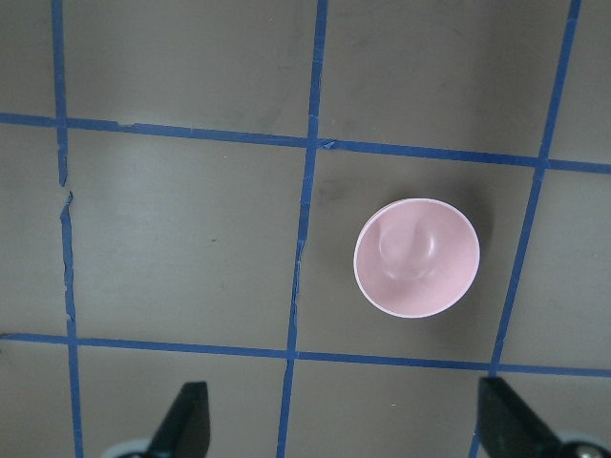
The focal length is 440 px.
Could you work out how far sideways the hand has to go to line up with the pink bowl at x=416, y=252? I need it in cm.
10.0 centimeters right

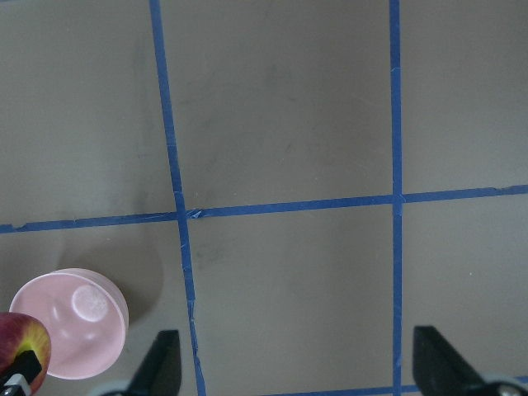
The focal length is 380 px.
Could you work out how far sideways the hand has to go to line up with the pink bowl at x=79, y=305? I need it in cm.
22.9 centimeters left

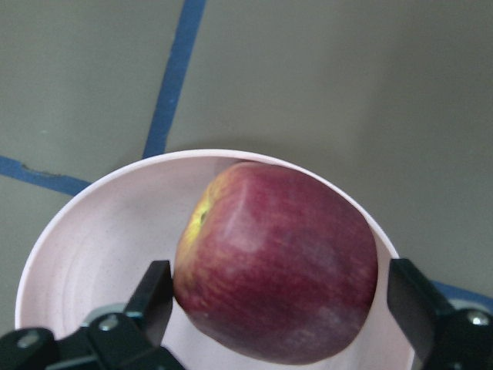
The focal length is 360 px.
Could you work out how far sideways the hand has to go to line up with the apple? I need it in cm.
0.3 centimeters left

